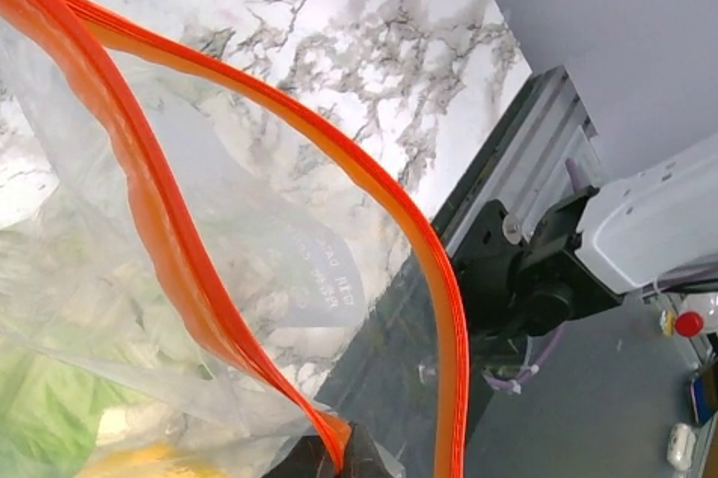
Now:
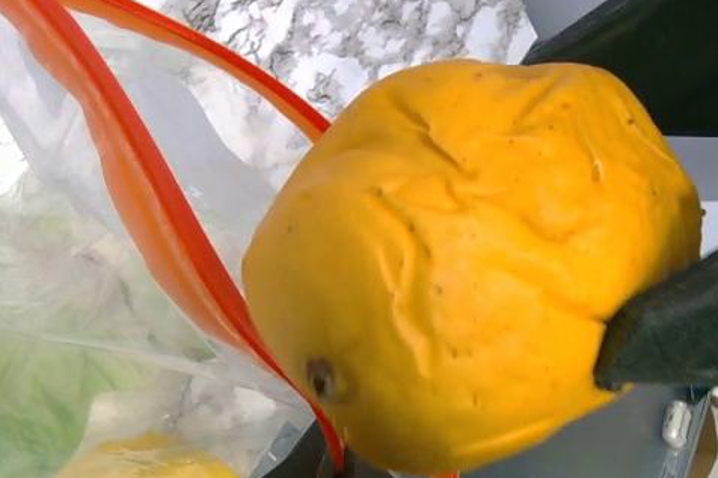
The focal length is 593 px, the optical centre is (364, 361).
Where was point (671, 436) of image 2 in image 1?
[676, 459]
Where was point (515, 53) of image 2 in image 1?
[510, 87]
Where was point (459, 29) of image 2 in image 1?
[455, 65]
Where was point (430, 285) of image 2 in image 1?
moved
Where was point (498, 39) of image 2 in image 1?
[493, 75]
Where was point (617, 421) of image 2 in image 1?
[620, 443]
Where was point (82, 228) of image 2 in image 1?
[95, 250]
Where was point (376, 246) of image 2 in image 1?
moved
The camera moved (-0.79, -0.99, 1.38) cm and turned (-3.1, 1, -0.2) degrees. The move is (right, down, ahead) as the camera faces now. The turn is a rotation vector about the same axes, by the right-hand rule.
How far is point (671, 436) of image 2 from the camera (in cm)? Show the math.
In image 1: (676, 459)
Lens distortion: small
Without the rotation = (676, 459) rotated by (3.1, -1, 0.2) degrees = (660, 427)
Disparity in x = 660 - 671 = -11 px
Pixels from centre = 660 - 364 = 296 px
Depth = (focal length × move right - pixels from centre × move ahead) / disparity = (593 × (-0.79) - 296 × 1.38) / (-11) = (-468.47 - 408.48) / (-11) = -876.95 / (-11) = 79.7 cm
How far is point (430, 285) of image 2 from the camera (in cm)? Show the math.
In image 1: it moved, so can't triangulate
Depth by eye ≈ 6.8 cm
